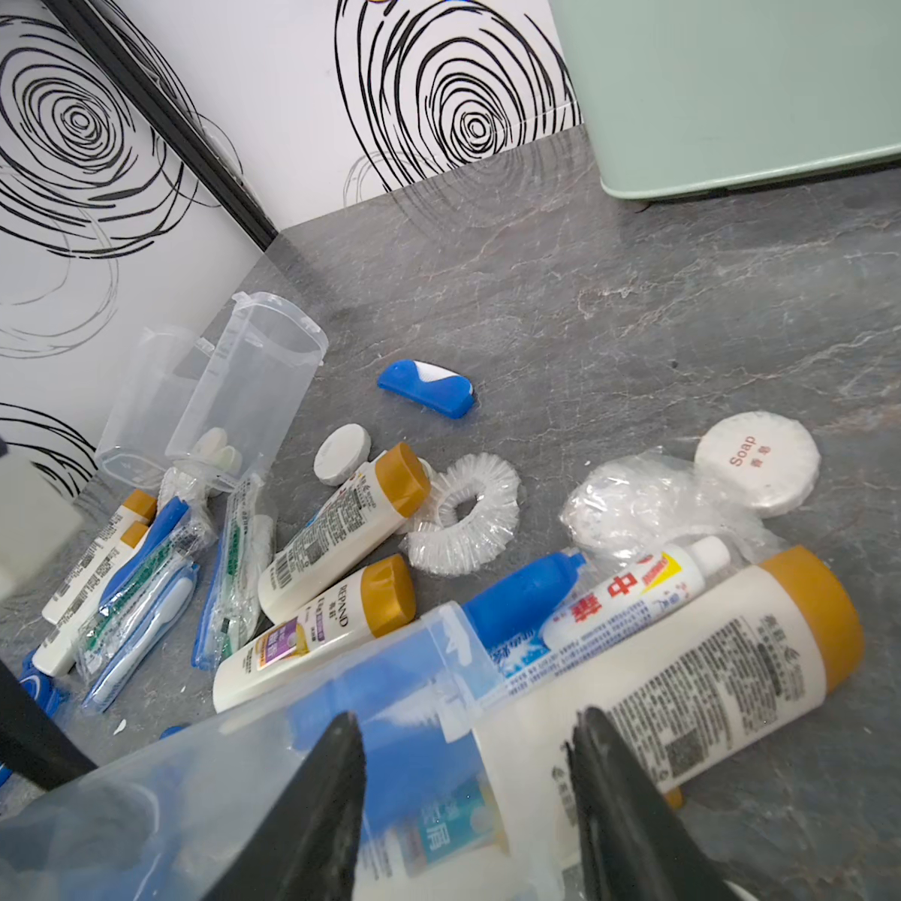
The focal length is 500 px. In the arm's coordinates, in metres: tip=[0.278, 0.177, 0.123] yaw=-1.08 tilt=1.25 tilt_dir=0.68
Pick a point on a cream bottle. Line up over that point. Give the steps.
Cream bottle: pixel (378, 498)
Where the gripper would land: (635, 827)
Gap right in the image ≈ -0.100 m
Gap up in the image ≈ 0.138 m
Image right, in the arm's axes = (cos(yaw), sin(yaw)) = (cos(-1.08), sin(-1.08)) = (0.471, -0.882)
Image up, in the arm's axes = (-sin(yaw), cos(yaw)) = (0.882, 0.471)
Move = gap right × image right + gap up × image up = -0.100 × (0.471, -0.882) + 0.138 × (0.882, 0.471) = (0.075, 0.153) m
Target = tip + move = (0.278, 0.177) + (0.075, 0.153) = (0.353, 0.330) m
Distance to move = √(0.075² + 0.153²) = 0.170 m
Lined up already (within 0.02 m)? 0.170 ≥ 0.02, so no
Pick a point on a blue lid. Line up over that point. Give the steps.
Blue lid: pixel (518, 602)
Where the gripper would land: (635, 827)
Gap right in the image ≈ -0.019 m
Gap up in the image ≈ 0.061 m
Image right, in the arm's axes = (cos(yaw), sin(yaw)) = (cos(-1.08), sin(-1.08)) = (0.471, -0.882)
Image up, in the arm's axes = (-sin(yaw), cos(yaw)) = (0.882, 0.471)
Move = gap right × image right + gap up × image up = -0.019 × (0.471, -0.882) + 0.061 × (0.882, 0.471) = (0.045, 0.045) m
Target = tip + move = (0.278, 0.177) + (0.045, 0.045) = (0.323, 0.222) m
Distance to move = √(0.045² + 0.045²) = 0.064 m
Lined up already (within 0.02 m)? 0.064 ≥ 0.02, so no
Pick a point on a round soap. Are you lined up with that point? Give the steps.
Round soap: pixel (759, 448)
Where the gripper would land: (635, 827)
Gap right in the image ≈ 0.080 m
Gap up in the image ≈ 0.114 m
Image right, in the arm's axes = (cos(yaw), sin(yaw)) = (cos(-1.08), sin(-1.08)) = (0.471, -0.882)
Image up, in the arm's axes = (-sin(yaw), cos(yaw)) = (0.882, 0.471)
Move = gap right × image right + gap up × image up = 0.080 × (0.471, -0.882) + 0.114 × (0.882, 0.471) = (0.138, -0.017) m
Target = tip + move = (0.278, 0.177) + (0.138, -0.017) = (0.416, 0.160) m
Distance to move = √(0.138² + (-0.017)²) = 0.139 m
Lined up (within 0.02 m)? 0.139 ≥ 0.02, so no
